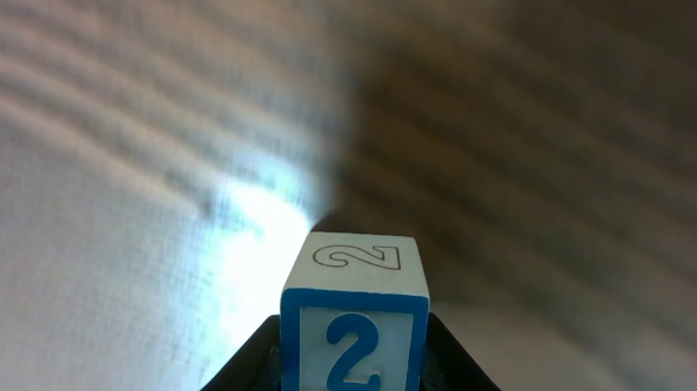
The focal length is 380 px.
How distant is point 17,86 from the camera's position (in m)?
0.101

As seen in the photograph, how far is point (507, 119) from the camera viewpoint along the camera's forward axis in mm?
92

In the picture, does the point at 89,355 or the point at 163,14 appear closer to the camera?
the point at 163,14

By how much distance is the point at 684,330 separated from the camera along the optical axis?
0.344ft

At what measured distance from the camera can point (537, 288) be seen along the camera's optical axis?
105mm

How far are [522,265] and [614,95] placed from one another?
47mm

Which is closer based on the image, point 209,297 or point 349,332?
point 349,332

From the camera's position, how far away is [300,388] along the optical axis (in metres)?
0.082

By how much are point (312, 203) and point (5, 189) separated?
0.092 meters

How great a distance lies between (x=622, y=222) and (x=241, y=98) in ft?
0.336

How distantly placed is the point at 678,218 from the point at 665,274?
0.052 feet

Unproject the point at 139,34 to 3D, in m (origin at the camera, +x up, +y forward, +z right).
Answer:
(0.040, 0.094, -0.052)

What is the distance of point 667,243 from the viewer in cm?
9.8

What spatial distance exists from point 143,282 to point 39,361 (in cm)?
5.6

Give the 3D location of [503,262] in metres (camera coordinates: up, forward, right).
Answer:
(-0.018, 0.103, 0.042)

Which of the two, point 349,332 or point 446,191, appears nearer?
point 349,332

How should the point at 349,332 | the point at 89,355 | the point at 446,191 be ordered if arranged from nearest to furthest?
the point at 349,332
the point at 446,191
the point at 89,355

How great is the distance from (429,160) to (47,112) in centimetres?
10.3

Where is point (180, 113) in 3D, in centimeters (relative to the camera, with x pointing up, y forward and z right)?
(2.1, 9.9, -4.4)

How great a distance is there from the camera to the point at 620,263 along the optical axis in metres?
0.101

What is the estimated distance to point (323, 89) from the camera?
9.5 cm

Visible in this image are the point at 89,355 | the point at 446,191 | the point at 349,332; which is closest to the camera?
the point at 349,332

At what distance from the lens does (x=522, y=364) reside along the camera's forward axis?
0.113m
